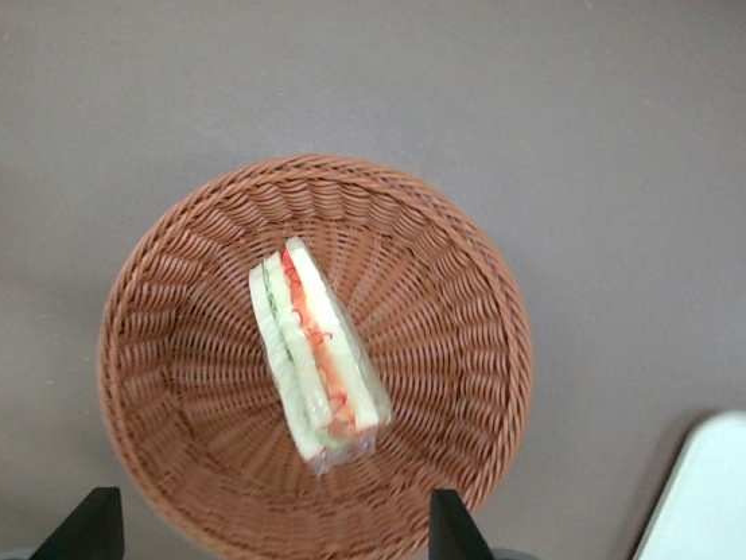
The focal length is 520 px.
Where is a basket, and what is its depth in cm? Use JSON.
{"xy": [167, 403], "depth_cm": 39.4}
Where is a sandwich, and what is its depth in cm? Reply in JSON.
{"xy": [315, 356], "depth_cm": 30.0}
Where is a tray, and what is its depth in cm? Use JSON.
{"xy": [706, 539], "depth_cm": 42.2}
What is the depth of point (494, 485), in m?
0.358
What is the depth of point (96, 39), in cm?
37.1
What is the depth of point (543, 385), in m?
0.406
